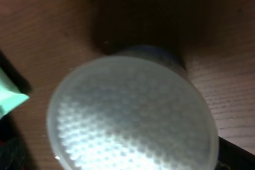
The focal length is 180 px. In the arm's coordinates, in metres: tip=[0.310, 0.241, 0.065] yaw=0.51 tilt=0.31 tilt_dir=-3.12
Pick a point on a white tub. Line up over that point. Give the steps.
White tub: at (130, 121)
Where the gripper would land: (111, 153)
Offset right in the image ≈ 0.011 m
Offset up in the image ≈ 0.025 m
Image right, in the arm's axes = (cos(yaw), sin(yaw)) = (cos(0.51), sin(0.51)) = (0.873, 0.488)
Image up, in the arm's axes = (-sin(yaw), cos(yaw)) = (-0.488, 0.873)
Move = offset right × image right + offset up × image up = 0.011 × (0.873, 0.488) + 0.025 × (-0.488, 0.873) = (-0.003, 0.027) m
New position = tip + move = (0.310, 0.241) + (-0.003, 0.027) = (0.307, 0.268) m
Distance to move = √((-0.003)² + 0.027²) = 0.027 m
Lined up before moving (within 0.02 m)? 0.027 ≥ 0.02, so no
